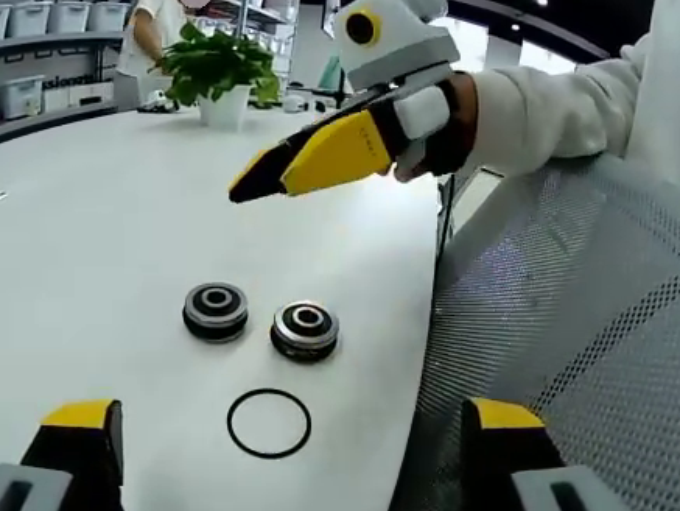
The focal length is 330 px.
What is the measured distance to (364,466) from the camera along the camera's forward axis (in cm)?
14.3

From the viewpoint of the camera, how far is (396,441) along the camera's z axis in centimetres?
15.9

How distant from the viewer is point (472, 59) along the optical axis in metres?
4.394

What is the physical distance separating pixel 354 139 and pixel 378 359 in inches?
5.61

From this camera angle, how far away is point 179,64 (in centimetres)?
69.0

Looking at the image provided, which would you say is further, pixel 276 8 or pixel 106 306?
pixel 276 8

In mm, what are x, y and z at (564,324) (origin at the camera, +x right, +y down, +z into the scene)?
(150, 45, 178)

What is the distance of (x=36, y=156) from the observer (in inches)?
18.20

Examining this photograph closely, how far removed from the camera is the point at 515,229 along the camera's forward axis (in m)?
0.293

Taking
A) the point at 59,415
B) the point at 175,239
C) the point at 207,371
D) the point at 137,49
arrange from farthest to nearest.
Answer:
the point at 137,49
the point at 175,239
the point at 207,371
the point at 59,415

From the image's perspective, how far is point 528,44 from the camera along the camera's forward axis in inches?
155.52

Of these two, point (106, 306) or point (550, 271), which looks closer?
point (106, 306)

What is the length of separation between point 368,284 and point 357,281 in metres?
0.010

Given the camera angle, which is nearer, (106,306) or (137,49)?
(106,306)

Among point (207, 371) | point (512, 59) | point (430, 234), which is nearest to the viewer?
point (207, 371)

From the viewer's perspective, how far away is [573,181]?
243mm

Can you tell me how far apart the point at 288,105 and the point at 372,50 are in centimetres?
129.4

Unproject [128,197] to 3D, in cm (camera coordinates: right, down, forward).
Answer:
(-26.9, -7.6, 35.4)

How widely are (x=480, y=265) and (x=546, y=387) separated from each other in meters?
0.171

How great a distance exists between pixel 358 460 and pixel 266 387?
67 millimetres

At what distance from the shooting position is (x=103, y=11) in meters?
1.322

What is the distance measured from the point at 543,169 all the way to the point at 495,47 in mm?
5657

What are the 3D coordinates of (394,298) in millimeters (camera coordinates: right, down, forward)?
(47, 36, 278)
